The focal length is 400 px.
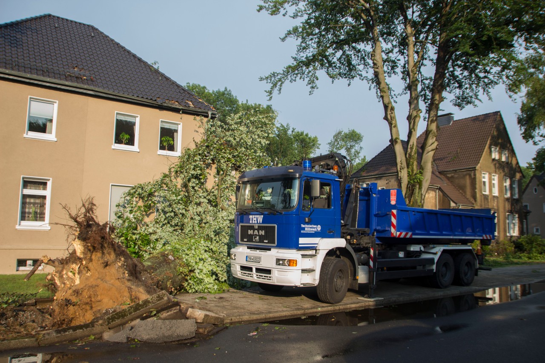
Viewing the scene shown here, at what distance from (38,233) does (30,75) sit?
502cm

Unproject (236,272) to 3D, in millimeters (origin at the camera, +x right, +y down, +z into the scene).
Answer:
(-830, 2069, 9203)

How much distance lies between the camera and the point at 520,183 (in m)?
34.7

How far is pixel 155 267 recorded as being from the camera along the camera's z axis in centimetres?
902

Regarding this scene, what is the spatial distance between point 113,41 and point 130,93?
4.63 metres

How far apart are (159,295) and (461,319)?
5742 mm

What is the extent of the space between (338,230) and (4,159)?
10.5m

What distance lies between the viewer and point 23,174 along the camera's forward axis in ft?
41.8

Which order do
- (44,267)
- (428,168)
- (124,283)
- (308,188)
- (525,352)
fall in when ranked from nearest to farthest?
(525,352)
(124,283)
(308,188)
(44,267)
(428,168)

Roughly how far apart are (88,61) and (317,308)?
12877 mm

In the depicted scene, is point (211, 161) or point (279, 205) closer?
point (279, 205)

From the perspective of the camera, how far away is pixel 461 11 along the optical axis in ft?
49.1

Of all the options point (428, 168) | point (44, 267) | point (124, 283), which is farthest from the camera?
point (428, 168)

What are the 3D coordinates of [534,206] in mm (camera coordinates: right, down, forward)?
(27406, 2578, 42125)

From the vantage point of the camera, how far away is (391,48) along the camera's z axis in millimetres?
18766

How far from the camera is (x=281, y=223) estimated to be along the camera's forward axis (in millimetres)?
8266

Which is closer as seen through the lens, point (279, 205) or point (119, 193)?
point (279, 205)

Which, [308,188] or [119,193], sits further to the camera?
[119,193]

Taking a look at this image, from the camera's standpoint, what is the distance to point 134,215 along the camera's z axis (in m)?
11.7

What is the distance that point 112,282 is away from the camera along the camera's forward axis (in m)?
7.00

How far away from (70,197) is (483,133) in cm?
2960

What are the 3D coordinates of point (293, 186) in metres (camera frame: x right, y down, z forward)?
(0.44, 0.10, 8.38)

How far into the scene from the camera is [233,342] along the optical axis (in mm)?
5969
